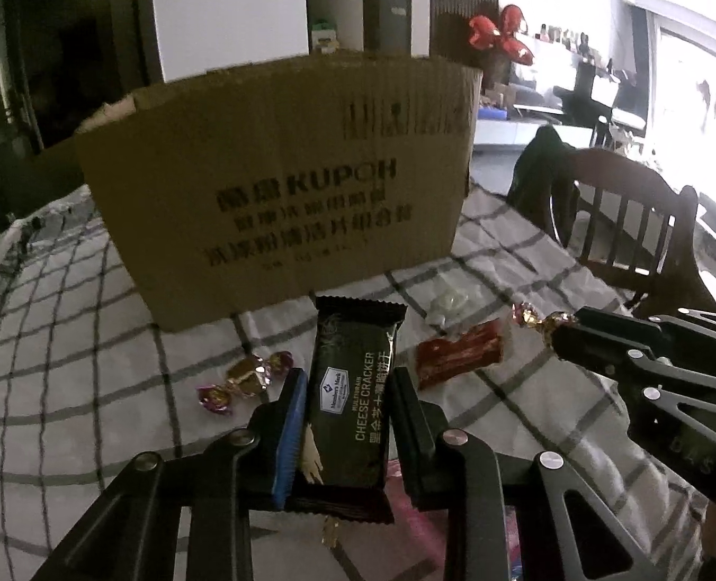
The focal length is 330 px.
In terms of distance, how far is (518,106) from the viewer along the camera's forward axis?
225.3cm

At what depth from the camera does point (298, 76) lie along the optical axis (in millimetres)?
126

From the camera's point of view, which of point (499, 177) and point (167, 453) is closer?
point (167, 453)

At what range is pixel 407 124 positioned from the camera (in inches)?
6.45

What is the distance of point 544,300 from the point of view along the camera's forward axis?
0.22 m

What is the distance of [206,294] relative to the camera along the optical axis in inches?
7.54

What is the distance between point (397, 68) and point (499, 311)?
6.67 inches

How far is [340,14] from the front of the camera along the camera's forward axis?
275.8cm

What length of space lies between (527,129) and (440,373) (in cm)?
276.1

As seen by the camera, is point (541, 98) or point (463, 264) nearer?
point (463, 264)

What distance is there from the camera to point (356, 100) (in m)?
0.14

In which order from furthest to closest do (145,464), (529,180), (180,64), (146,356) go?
(180,64)
(529,180)
(146,356)
(145,464)

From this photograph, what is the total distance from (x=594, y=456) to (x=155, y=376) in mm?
273

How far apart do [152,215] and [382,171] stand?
5.11 inches

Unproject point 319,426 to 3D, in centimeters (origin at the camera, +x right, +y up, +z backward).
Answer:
(-1.3, -4.7, -10.5)

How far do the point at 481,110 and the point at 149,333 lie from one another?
2.39 metres

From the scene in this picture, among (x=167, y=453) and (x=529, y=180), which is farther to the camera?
(x=529, y=180)

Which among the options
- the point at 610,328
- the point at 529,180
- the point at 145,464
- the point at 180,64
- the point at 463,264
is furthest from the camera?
the point at 180,64

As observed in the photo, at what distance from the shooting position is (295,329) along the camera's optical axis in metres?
0.21

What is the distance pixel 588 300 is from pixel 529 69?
10.074 feet

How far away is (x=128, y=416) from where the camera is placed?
0.506 feet

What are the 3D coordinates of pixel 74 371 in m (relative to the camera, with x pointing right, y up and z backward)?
(-0.215, -0.061, -0.172)

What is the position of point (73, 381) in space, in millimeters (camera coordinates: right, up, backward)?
(-210, -67, -165)
